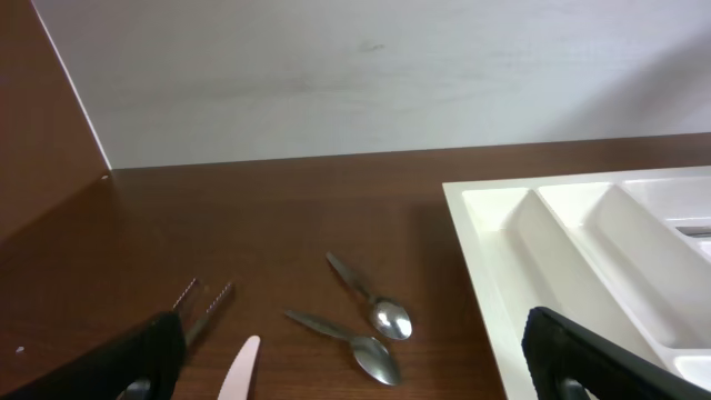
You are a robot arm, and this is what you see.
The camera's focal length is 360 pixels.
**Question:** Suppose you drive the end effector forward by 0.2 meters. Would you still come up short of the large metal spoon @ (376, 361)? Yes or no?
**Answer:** no

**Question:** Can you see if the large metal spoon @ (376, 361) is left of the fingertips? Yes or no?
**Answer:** no

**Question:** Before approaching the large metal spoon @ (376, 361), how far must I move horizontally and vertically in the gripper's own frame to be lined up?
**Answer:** 0.015 meters right / 0.153 meters down

